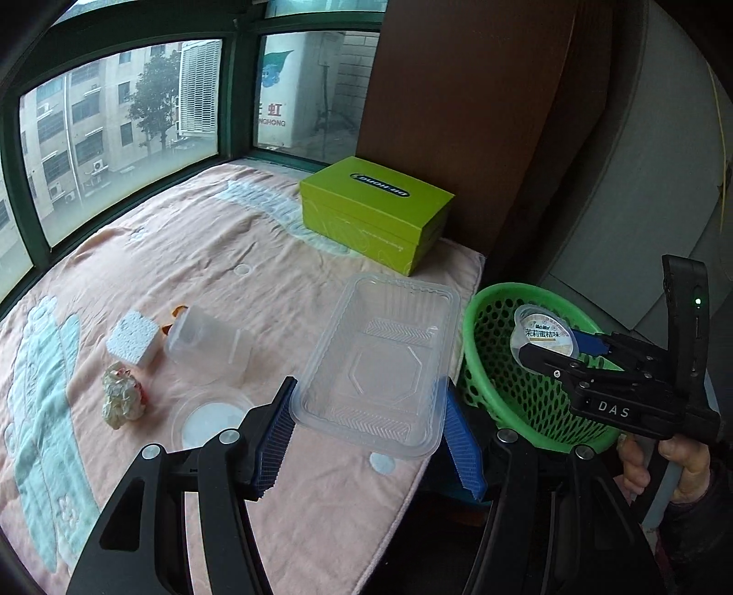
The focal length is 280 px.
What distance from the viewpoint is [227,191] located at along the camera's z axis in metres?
0.527

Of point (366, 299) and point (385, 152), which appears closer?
point (366, 299)

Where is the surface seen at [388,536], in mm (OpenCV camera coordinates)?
(19, 186, 179)

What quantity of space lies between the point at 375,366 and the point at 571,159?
0.764m

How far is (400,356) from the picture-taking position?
0.144 m

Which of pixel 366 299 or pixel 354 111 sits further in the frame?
pixel 354 111

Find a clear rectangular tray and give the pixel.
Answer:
[377,368]

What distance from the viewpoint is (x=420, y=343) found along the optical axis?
14.7cm

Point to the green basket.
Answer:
(481, 361)

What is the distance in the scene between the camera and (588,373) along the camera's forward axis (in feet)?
0.429

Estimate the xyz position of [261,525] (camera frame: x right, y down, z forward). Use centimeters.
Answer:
(-8.5, 17.4, 16.9)

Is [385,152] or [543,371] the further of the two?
[385,152]

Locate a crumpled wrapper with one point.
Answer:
[122,398]

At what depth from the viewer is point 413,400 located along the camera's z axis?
0.426 ft

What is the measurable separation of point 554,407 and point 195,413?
20.78 inches

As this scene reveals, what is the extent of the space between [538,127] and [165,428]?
1.996ft

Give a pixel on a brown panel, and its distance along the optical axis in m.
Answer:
[458,114], 0.349 m

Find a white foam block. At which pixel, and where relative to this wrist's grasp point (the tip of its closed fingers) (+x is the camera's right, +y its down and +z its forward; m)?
(133,336), offset (-0.258, -0.007, 0.103)

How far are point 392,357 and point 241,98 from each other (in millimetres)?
834

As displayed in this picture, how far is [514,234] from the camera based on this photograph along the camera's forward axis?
0.727m

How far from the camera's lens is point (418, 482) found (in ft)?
0.708

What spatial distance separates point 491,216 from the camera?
0.434 meters

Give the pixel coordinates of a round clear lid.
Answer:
[206,419]
